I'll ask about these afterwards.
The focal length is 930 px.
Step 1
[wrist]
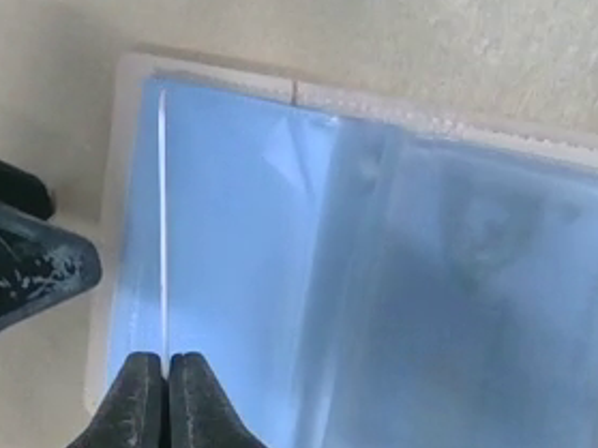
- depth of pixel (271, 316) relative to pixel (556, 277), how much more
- 1.9 inches
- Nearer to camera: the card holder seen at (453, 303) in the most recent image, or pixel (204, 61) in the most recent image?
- The card holder seen at (453, 303) in the most recent image
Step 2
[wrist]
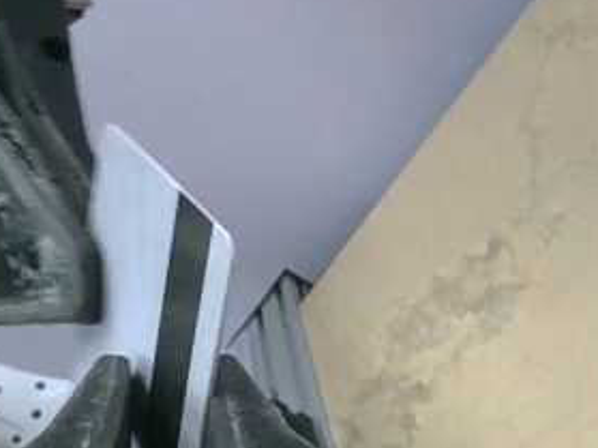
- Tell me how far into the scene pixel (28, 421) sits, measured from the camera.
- 20.0 inches
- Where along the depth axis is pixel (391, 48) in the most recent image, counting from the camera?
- 30.0 inches
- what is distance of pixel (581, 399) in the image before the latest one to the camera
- 6.8 inches
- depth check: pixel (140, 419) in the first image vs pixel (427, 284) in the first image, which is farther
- Pixel (427, 284) in the first image
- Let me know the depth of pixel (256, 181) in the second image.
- 31.2 inches
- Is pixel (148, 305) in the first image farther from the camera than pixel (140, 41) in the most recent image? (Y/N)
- N
